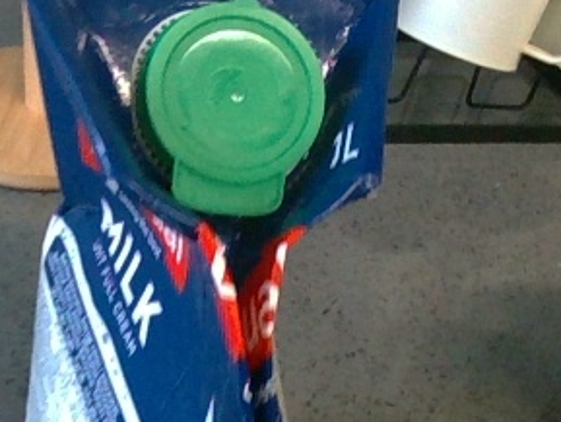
- the spot at column 303, row 333 z-depth (metres): 0.335
- direct distance the spot at column 158, row 374–the milk at column 179, row 331 (metres): 0.013
- camera range to the milk at column 179, row 331 (metres): 0.144
- the spot at column 119, row 413 z-depth (metres): 0.161
- the spot at column 321, row 323 camera distance (metres): 0.342
- which farther the spot at column 338, row 284 or the spot at column 158, row 374: spot at column 338, row 284
- the spot at column 402, row 271 z distance from camera (metres): 0.382
